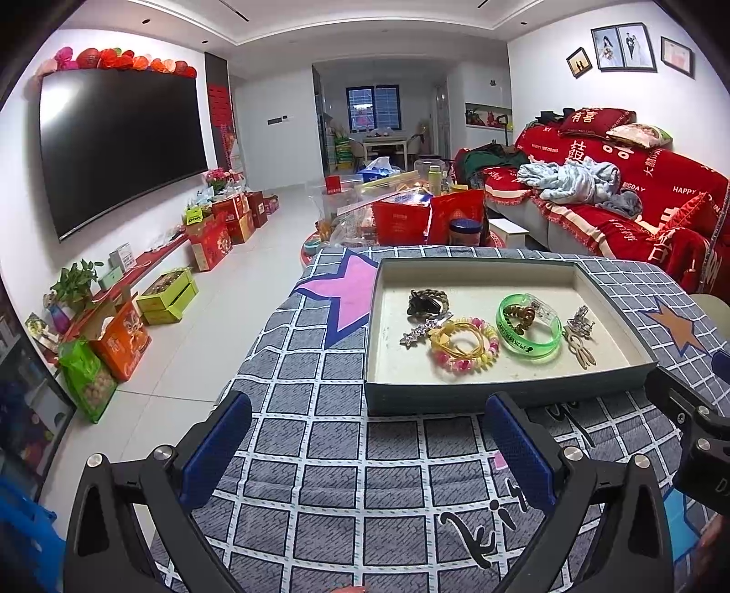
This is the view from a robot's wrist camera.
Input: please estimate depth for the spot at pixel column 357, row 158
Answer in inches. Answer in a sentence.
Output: The distance from the camera to the spot at pixel column 357, row 158 is 211.3 in.
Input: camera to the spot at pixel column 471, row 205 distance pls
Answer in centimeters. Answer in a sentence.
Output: From the lens, the spot at pixel column 471, row 205 is about 77.6 cm away.
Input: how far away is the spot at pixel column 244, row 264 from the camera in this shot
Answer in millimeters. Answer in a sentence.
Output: Along the camera's viewing axis, the spot at pixel column 244, row 264 is 1914 mm out.
